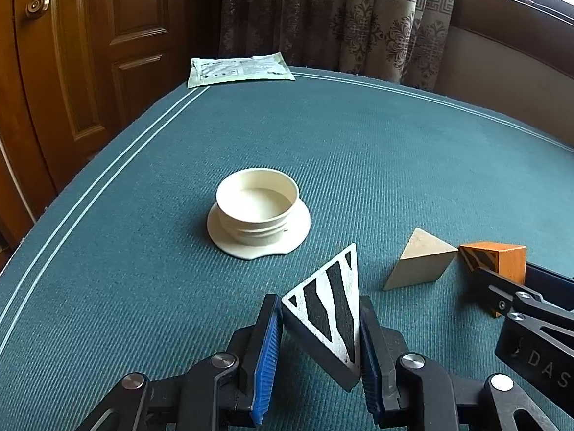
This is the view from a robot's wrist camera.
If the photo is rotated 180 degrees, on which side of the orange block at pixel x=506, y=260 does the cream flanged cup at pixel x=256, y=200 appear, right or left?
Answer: right
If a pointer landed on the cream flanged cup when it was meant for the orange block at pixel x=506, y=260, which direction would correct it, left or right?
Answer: right
